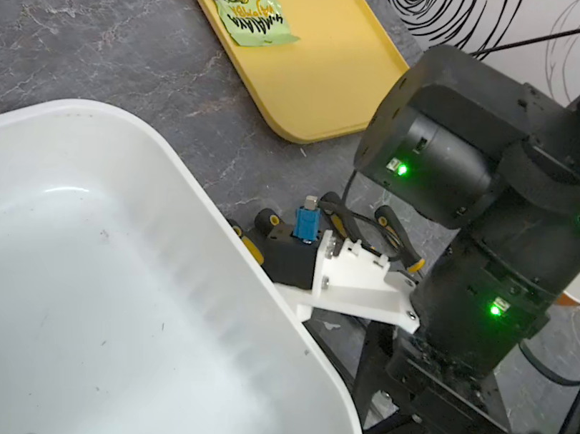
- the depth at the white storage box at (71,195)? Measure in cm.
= 28.5
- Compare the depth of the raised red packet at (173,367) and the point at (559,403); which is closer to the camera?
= Raised red packet not found
